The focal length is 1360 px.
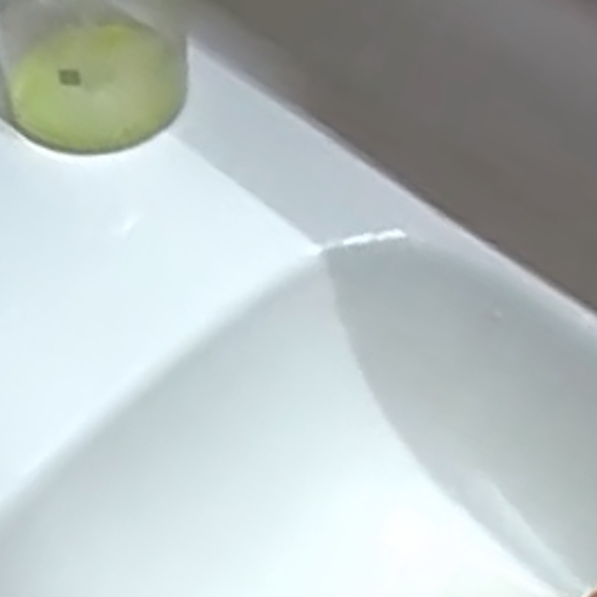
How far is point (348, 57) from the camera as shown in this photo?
2.044 ft

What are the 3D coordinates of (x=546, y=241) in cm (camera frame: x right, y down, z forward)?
(11.0, -2.6, 61.1)

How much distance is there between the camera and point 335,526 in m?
0.611

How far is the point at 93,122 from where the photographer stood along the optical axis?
0.606 meters

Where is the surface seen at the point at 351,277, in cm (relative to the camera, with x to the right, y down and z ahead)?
(2.3, -0.9, 58.8)

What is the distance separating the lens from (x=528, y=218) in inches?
24.17

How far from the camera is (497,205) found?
2.032 feet

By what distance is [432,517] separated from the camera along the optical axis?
0.616 meters

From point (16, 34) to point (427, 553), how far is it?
29.8cm

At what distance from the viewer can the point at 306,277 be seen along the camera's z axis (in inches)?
23.08

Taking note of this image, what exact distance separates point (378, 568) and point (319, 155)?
0.622ft

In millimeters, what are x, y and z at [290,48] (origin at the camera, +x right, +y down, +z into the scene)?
(-4, -116, 627)

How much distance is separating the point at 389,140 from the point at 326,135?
1.14 inches

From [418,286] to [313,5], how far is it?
0.143 meters

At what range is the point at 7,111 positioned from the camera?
24.48 inches

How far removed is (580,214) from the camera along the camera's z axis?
0.603 meters
